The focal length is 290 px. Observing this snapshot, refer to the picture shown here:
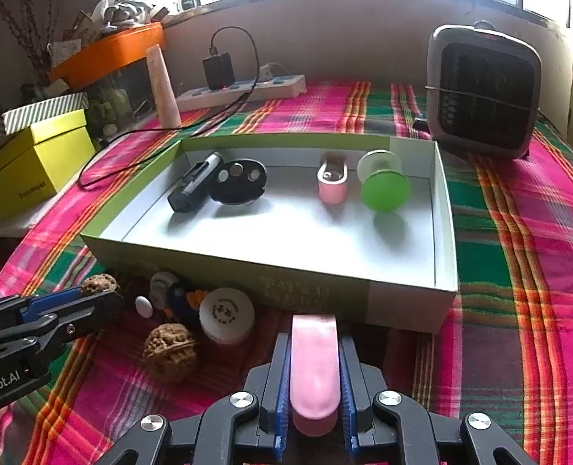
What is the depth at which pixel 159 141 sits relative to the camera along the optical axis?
400 mm

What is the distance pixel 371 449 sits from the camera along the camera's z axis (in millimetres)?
57

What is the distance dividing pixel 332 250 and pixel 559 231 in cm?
18.9

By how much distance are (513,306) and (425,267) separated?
6.0cm

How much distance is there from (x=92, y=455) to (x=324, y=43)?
0.672m

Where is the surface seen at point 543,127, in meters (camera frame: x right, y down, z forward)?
(0.416, -0.195, 0.327)

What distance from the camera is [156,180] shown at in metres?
0.254

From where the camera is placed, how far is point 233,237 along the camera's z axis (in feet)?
0.661

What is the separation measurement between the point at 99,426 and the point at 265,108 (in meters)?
0.427

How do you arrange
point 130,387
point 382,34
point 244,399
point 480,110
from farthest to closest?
1. point 382,34
2. point 480,110
3. point 130,387
4. point 244,399

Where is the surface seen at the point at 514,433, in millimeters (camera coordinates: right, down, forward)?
(101, 87, 77)

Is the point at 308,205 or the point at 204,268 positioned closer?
the point at 204,268

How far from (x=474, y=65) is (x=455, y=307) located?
22.2 centimetres

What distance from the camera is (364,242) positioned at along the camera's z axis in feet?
0.587

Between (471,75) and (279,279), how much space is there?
0.829ft

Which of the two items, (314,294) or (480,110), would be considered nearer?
(314,294)

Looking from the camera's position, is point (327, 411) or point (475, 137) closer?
point (327, 411)

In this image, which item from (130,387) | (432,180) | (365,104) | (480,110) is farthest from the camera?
(365,104)

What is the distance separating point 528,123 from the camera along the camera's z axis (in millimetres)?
196

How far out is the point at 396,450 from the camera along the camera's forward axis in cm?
5.3

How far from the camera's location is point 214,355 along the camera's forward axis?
13.8cm

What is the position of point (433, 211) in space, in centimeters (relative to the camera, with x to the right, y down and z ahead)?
(10.2, -1.7, 18.9)

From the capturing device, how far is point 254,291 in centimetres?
14.5
